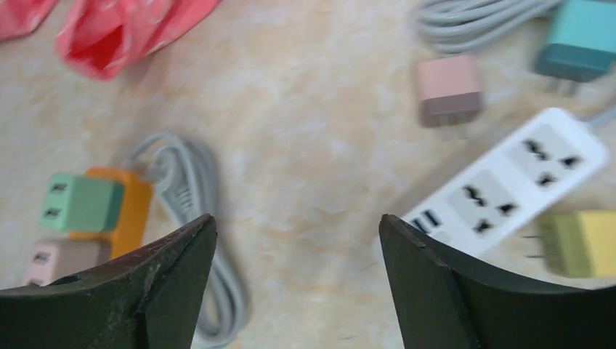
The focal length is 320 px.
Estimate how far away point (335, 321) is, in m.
0.239
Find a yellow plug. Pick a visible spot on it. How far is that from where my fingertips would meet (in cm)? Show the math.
Where the fingertips would meet: pixel (299, 220), depth: about 14.9 cm
Yellow plug: pixel (578, 235), depth: about 19.2 cm
Forward = object depth - fingertip depth = 19.2 - 14.9 = 4.3 cm
Right of the fingertips: about 17.2 cm
Down from the fingertips: about 1.6 cm
Straight-line distance = sqrt(forward^2 + right^2 + down^2) = sqrt(4.3^2 + 17.2^2 + 1.6^2) = 17.8 cm
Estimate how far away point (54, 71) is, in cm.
34.3
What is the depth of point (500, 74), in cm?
24.5
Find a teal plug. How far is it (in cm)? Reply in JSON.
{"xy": [576, 57], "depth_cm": 21.4}
